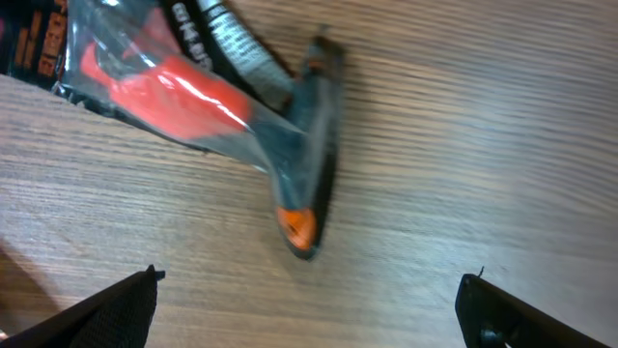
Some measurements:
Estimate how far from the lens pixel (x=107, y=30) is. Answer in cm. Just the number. 8.4
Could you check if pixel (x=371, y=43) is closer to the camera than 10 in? Yep.
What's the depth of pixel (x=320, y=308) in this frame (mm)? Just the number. 165
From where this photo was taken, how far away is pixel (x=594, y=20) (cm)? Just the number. 11.2
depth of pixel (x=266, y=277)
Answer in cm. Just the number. 15.5
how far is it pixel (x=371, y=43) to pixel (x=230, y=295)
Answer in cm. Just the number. 13.4
